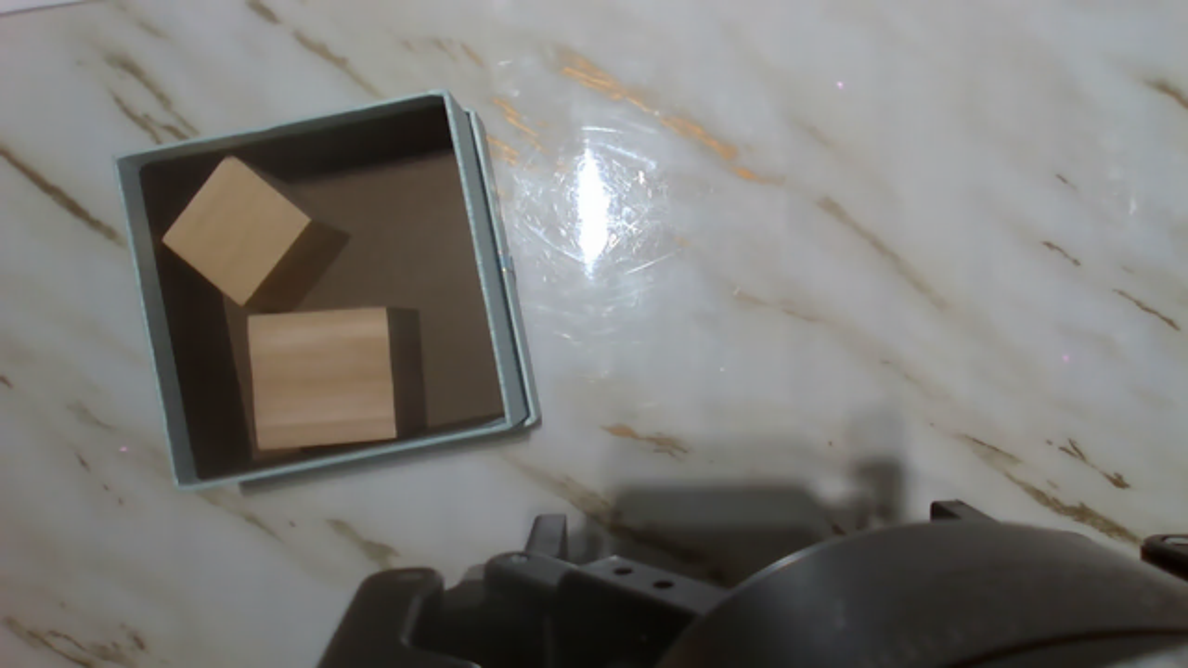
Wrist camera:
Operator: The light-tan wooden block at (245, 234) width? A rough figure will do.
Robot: 0.06 metres
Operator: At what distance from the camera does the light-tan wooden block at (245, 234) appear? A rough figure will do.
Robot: 0.37 metres
